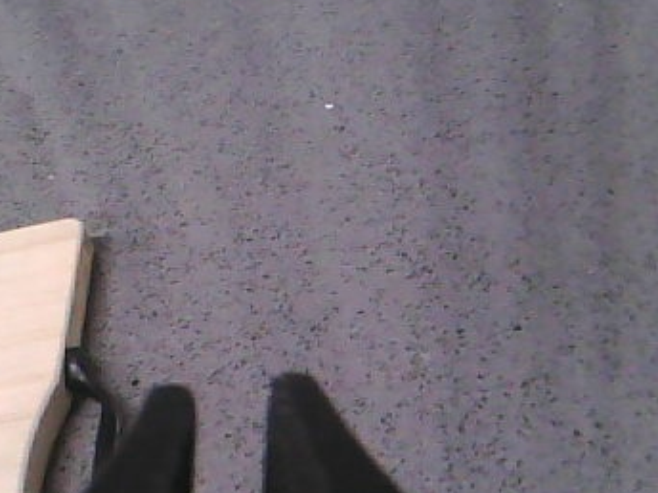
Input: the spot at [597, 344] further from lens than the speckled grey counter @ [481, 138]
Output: no
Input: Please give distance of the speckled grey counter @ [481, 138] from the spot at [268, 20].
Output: approx. 19.2 centimeters
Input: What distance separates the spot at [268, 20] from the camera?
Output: approx. 57.6 centimeters
